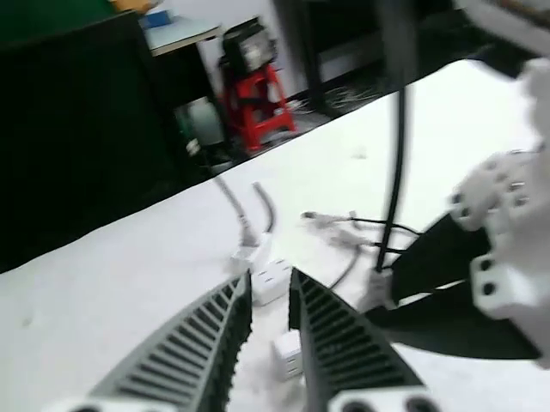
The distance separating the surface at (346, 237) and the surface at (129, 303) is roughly 24.6 centimeters.
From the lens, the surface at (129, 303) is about 41.9 centimeters away.
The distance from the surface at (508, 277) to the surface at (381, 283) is 8.2 centimeters.
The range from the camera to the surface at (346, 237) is 42.6 centimeters.
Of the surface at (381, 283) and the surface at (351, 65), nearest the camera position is the surface at (381, 283).
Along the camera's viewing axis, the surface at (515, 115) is 56.7 centimeters out.
